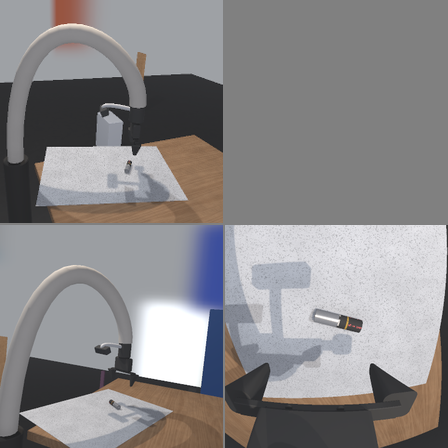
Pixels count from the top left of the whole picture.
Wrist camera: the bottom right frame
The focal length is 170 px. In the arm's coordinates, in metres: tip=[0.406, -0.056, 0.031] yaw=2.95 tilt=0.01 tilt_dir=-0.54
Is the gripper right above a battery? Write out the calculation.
Battery: at (338, 320)
Where the gripper would land: (323, 322)
Gap right in the image: about 0.020 m
Gap up in the image: about 0.010 m
Image right, in the arm's axes = (cos(yaw), sin(yaw)) = (cos(2.95), sin(2.95)) = (-0.982, 0.190)
Image up, in the arm's axes = (-sin(yaw), cos(yaw)) = (-0.190, -0.982)
Move = gap right * image right + gap up * image up = 0.020 * (-0.982, 0.190) + 0.010 * (-0.190, -0.982) = (-0.022, -0.006) m
Target = tip + move = (0.406, -0.056) + (-0.022, -0.006) = (0.384, -0.062) m
Length of the move = sqrt((-0.022)^2 + (-0.006)^2) = 0.023 m
Lined up (within 0.02 m)? 0.023 >= 0.02, so no
